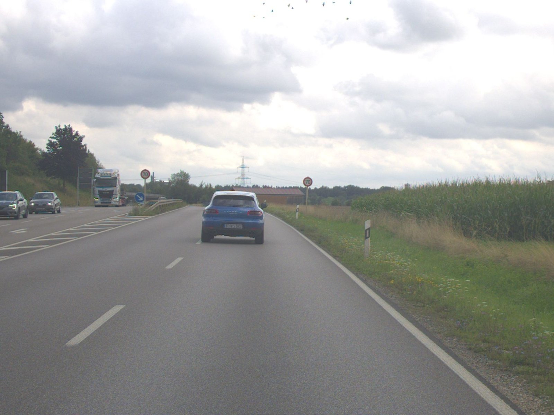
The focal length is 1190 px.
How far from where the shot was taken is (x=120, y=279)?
20.3 m

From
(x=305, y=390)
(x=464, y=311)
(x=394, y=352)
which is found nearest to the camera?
(x=305, y=390)

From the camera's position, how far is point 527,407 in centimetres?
893

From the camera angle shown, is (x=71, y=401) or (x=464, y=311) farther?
(x=464, y=311)

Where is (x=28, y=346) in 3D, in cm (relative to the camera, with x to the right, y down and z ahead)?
(-244, 136, 1167)

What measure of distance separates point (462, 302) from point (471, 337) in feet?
10.8

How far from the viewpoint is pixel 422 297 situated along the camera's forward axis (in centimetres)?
1782

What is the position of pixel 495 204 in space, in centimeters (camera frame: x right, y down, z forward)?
(803, -11, 4355)

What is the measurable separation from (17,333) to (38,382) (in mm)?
3224

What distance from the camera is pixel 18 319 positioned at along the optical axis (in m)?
14.1

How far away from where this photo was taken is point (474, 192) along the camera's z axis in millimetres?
51712

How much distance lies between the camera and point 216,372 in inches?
400

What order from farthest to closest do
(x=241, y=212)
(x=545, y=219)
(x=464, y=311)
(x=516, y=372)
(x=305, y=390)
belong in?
(x=545, y=219) > (x=241, y=212) > (x=464, y=311) > (x=516, y=372) > (x=305, y=390)

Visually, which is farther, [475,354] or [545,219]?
[545,219]

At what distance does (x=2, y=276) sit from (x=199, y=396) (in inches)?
510

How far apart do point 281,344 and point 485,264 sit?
50.6 ft

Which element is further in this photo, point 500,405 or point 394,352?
point 394,352

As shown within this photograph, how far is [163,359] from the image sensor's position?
35.7ft

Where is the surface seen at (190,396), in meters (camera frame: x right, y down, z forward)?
(-0.64, 1.41, 8.89)

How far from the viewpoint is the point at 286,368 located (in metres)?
10.4

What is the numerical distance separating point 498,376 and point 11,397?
14.0ft

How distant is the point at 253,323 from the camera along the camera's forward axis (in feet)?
45.8

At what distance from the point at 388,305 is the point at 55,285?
229 inches
